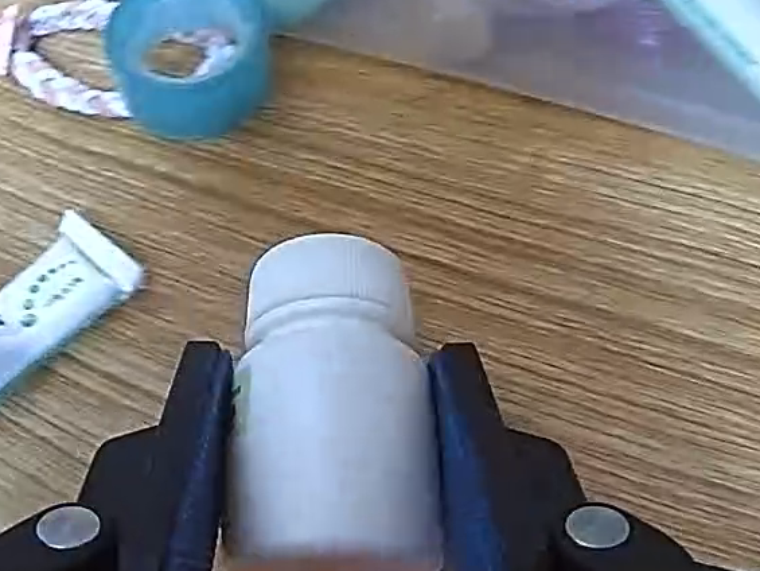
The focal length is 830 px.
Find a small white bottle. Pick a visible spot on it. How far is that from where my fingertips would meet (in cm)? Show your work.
Where the fingertips would meet: at (328, 396), depth ≈ 12.9 cm
Small white bottle: at (332, 419), depth ≈ 10.1 cm
Ahead = object depth − fingertip depth = 10.1 − 12.9 = -2.8 cm
Right of the fingertips ≈ 0.0 cm
Down from the fingertips ≈ -0.5 cm
Straight-line distance = √(ahead² + right² + down²) = √((-2.8)² + 0.0² + (-0.5)²) = 2.8 cm
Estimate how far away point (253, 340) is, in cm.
11.6
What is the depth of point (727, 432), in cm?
12.6
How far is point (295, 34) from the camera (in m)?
0.207
